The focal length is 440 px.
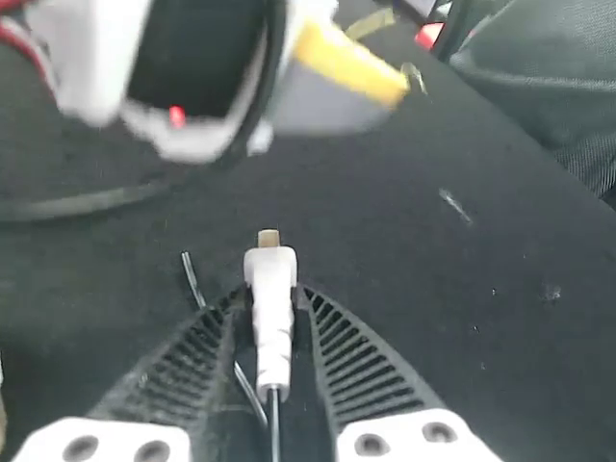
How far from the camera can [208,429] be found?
78 mm

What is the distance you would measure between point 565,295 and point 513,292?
4.4 centimetres

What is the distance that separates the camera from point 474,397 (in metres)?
0.242

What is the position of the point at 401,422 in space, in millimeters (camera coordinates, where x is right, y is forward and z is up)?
(17, 76, -34)

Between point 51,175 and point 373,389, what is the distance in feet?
0.798

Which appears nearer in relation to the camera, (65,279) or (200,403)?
(200,403)

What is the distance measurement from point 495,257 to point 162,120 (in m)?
0.269

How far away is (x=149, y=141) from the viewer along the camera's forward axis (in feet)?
0.951

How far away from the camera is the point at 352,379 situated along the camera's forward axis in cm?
8.8

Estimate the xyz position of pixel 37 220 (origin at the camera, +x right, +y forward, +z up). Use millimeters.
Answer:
(-144, 238, 2)

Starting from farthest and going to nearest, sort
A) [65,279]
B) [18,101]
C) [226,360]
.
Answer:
[18,101], [65,279], [226,360]

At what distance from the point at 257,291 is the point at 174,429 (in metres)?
0.052

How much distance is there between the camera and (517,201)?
360 millimetres

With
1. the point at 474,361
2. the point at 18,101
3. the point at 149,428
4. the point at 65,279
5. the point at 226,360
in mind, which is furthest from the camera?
the point at 18,101

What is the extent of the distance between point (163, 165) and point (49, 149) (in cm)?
6.6

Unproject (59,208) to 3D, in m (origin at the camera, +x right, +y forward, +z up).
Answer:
(-0.136, 0.246, 0.009)

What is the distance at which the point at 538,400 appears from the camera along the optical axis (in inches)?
9.88

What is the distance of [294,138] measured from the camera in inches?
13.00

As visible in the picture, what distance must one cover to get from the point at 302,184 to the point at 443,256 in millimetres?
108

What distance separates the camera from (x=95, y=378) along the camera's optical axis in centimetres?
19.8

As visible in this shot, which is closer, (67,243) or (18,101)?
(67,243)

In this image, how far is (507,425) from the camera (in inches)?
9.31
